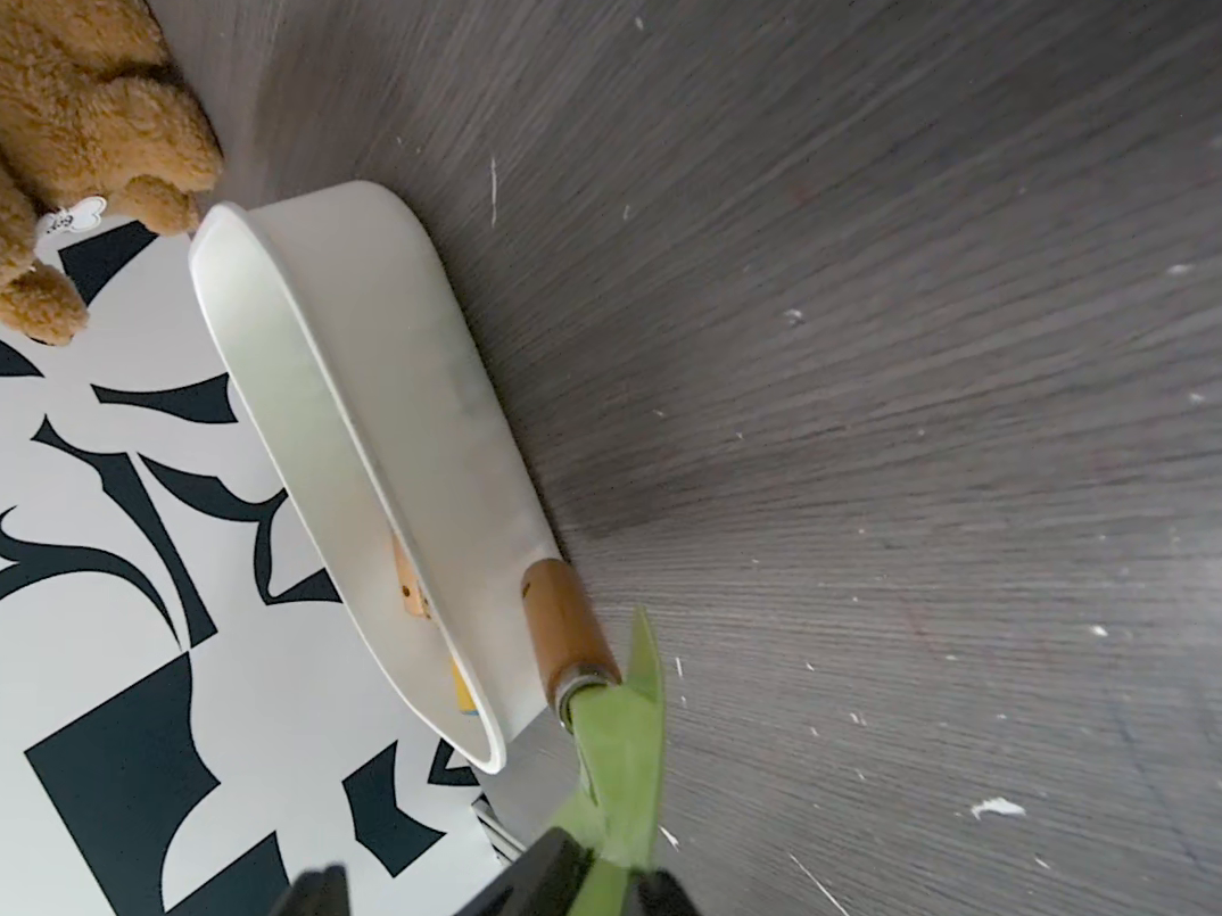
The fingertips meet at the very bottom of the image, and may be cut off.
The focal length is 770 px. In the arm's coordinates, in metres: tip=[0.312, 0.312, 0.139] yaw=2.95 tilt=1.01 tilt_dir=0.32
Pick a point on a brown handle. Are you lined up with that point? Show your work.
Brown handle: at (574, 652)
Spot straight below the gripper: (1057, 439)
Error right in the image ≈ -0.057 m
Error up in the image ≈ -0.105 m
Image right, in the arm's axes = (cos(yaw), sin(yaw)) = (cos(2.95), sin(2.95)) = (-0.982, 0.190)
Image up, in the arm's axes = (-sin(yaw), cos(yaw)) = (-0.190, -0.982)
Move = error right × image right + error up × image up = -0.057 × (-0.982, 0.190) + (-0.105) × (-0.190, -0.982) = (0.076, 0.092) m
Goal = tip + move = (0.312, 0.312) + (0.076, 0.092) = (0.388, 0.404) m
Length of the move = √(0.076² + 0.092²) = 0.119 m
Lined up (within 0.02 m)? 0.119 ≥ 0.02, so no
